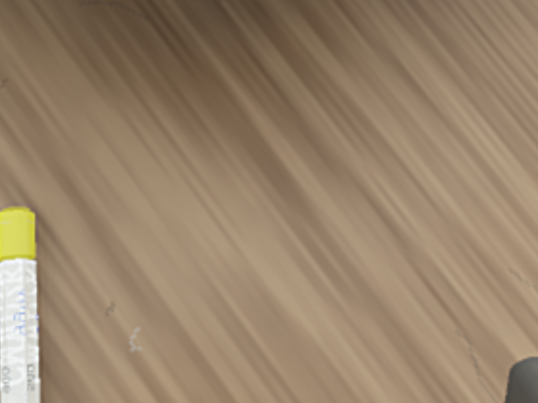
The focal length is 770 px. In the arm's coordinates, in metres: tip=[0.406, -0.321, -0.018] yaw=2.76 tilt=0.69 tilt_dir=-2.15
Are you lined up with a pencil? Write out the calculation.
Pencil: at (20, 382)
Spot straight below the gripper: (212, 389)
Gap right in the image ≈ -0.039 m
Gap up in the image ≈ 0.001 m
Image right, in the arm's axes = (cos(yaw), sin(yaw)) = (cos(2.76), sin(2.76)) = (-0.928, 0.372)
Image up, in the arm's axes = (-sin(yaw), cos(yaw)) = (-0.372, -0.928)
Move = gap right × image right + gap up × image up = -0.039 × (-0.928, 0.372) + 0.001 × (-0.372, -0.928) = (0.036, -0.015) m
Target = tip + move = (0.406, -0.321) + (0.036, -0.015) = (0.442, -0.336) m
Distance to move = √(0.036² + (-0.015)²) = 0.039 m
Lined up (within 0.02 m)? 0.039 ≥ 0.02, so no
